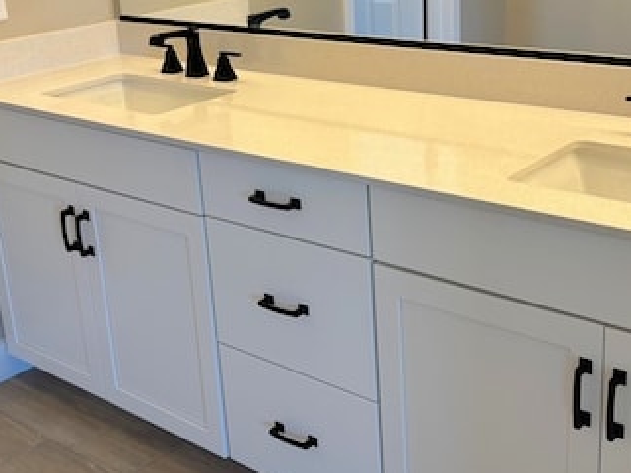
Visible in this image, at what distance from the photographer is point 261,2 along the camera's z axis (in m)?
2.49

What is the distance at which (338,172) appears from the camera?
5.43ft

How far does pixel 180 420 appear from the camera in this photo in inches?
88.0

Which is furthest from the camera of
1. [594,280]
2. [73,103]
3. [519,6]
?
[73,103]

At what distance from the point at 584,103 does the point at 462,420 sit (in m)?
0.71

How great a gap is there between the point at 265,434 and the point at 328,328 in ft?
1.21

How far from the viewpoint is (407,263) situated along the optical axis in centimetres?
163

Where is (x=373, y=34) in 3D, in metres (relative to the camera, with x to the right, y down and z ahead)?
(0.14, -0.50, 2.24)

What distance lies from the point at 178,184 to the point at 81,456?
85 cm

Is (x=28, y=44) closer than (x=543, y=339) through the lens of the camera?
No

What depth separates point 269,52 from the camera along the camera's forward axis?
247 cm

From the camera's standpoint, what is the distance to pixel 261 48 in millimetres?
2479

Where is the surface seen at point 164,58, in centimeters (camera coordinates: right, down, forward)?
(-43, -51, 258)

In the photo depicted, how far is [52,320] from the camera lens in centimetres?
250

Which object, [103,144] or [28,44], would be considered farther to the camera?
[28,44]

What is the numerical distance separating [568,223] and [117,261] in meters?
1.20

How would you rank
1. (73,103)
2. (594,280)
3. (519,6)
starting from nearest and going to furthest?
(594,280) < (519,6) < (73,103)

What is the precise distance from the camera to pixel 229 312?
1998 millimetres

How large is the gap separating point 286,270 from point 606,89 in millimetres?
748

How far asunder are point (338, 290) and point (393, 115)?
458 millimetres

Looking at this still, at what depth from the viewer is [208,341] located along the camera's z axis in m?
2.07

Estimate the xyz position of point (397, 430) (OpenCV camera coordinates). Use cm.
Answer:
(16, 37, 178)

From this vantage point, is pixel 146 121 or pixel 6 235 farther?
pixel 6 235
